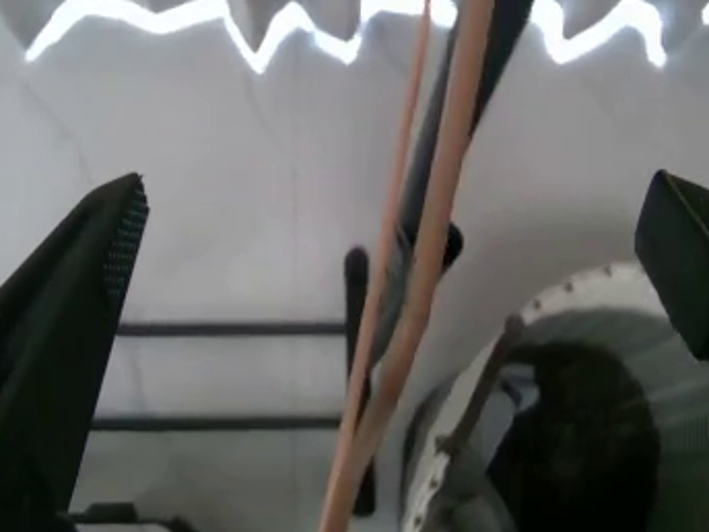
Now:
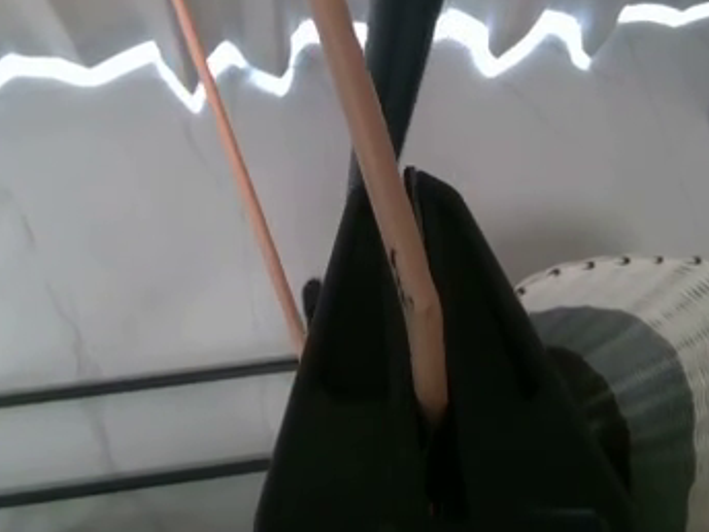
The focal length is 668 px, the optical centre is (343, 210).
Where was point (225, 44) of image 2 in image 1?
[293, 5]
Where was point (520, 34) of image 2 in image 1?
[595, 20]
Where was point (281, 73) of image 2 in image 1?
[348, 39]
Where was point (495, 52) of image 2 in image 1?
[568, 37]
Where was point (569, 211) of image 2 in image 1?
[626, 210]
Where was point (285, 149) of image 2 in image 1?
[343, 115]
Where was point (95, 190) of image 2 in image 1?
[153, 137]
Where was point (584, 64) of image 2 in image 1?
[660, 60]
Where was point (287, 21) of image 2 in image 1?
out of view
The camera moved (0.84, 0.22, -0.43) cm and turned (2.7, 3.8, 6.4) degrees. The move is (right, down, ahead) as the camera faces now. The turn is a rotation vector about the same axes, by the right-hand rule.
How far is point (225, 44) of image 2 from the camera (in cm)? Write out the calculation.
Match in image 1: (293, 5)
Lens distortion: small
Without the rotation = (293, 5) rotated by (-2.7, -3.8, -6.4) degrees = (228, 47)
Shift in x = 228 - 225 = 3 px, too small to triangulate
Estimated depth ≈ 118.3 cm
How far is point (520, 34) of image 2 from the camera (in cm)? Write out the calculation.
Match in image 1: (595, 20)
Lens distortion: small
Without the rotation = (595, 20) rotated by (-2.7, -3.8, -6.4) degrees = (523, 34)
Shift in x = 523 - 520 = 3 px, too small to triangulate
Estimated depth ≈ 124.7 cm
